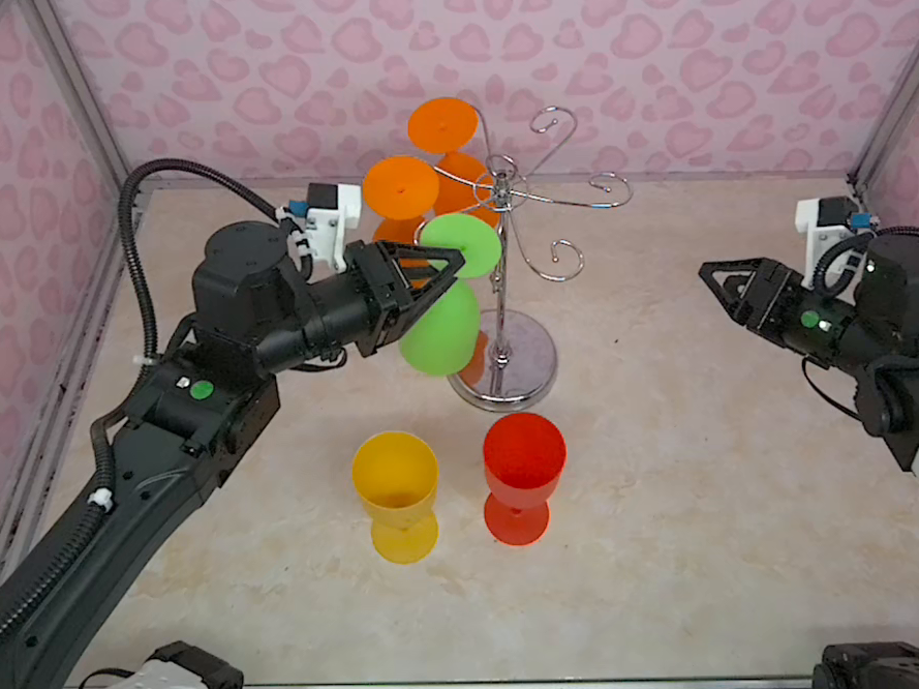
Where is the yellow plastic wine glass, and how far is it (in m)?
(396, 478), 0.796 m
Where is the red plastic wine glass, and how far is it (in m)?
(523, 456), 0.764 m
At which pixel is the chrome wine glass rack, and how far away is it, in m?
(507, 371), 1.014 m
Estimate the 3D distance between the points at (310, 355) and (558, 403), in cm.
46.4
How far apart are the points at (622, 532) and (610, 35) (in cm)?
64.4
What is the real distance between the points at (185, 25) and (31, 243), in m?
0.356
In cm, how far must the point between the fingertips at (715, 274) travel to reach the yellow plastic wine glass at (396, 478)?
38.9
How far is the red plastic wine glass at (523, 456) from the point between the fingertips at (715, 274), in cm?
26.9
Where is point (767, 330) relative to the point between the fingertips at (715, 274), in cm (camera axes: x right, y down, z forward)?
1.4, 4.7, -9.7
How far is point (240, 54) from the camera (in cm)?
108.4
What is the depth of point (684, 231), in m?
1.170
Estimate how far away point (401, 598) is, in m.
0.836
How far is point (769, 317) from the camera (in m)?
0.686
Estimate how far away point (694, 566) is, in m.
0.855
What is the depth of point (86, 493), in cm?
47.8
